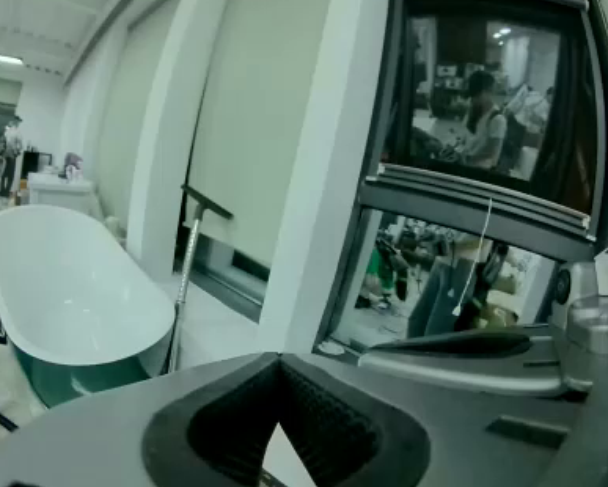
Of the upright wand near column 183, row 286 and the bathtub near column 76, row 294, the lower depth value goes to the upright wand.
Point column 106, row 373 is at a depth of eighteen inches.
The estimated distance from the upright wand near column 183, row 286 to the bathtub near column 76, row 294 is thirty-two inches.
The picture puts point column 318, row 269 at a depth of twenty-five inches.
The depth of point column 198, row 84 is forty inches.
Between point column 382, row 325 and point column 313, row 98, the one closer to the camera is point column 313, row 98.
